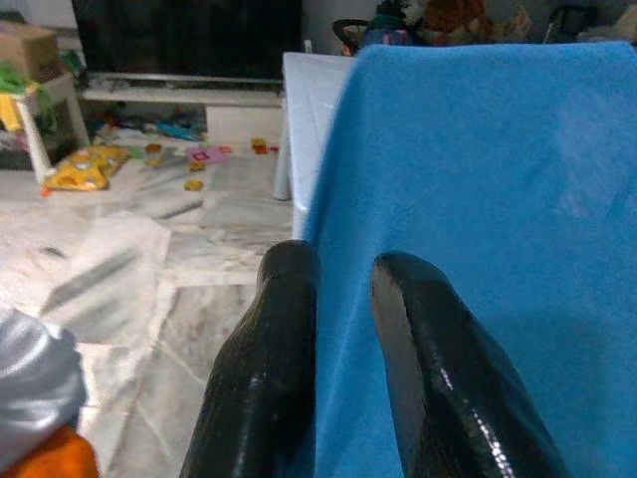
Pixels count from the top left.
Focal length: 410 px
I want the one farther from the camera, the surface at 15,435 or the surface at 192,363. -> The surface at 192,363
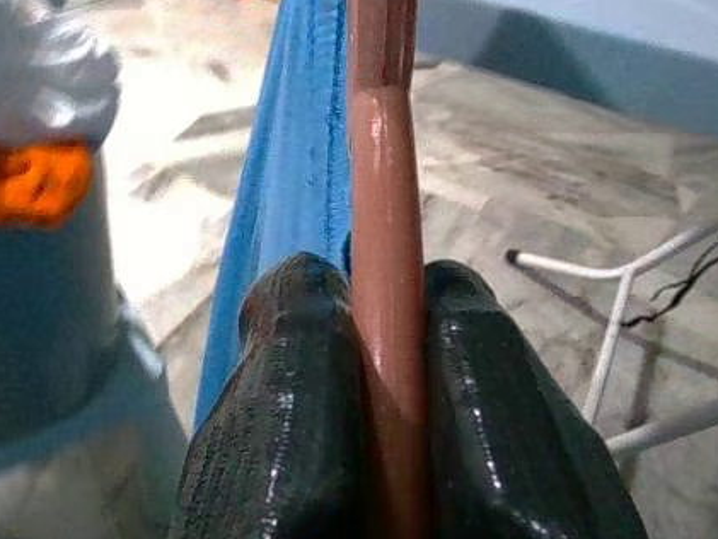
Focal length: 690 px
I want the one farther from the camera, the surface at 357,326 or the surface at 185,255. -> The surface at 185,255
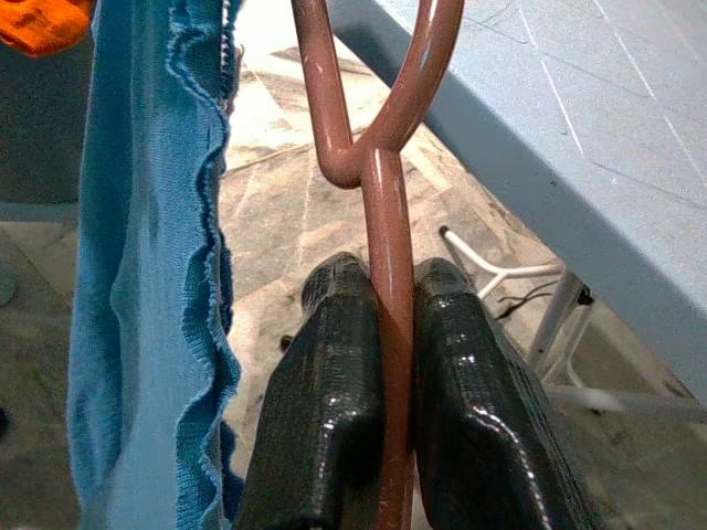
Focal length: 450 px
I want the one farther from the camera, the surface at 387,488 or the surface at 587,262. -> The surface at 587,262
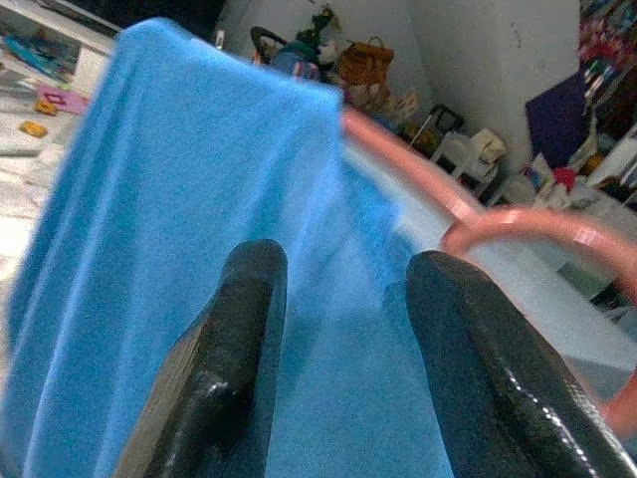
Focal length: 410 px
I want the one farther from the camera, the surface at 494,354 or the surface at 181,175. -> The surface at 181,175
